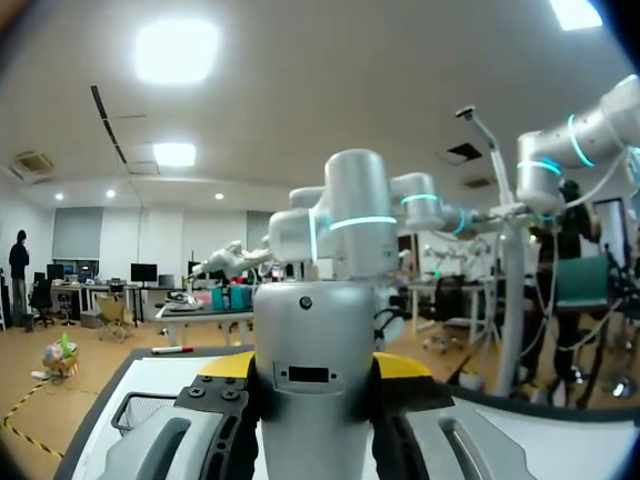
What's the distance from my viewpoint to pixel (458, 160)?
301.8 cm
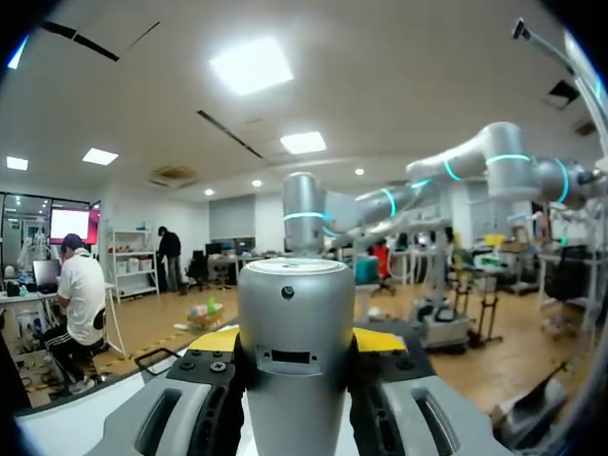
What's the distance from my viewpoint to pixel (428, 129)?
263.1 cm
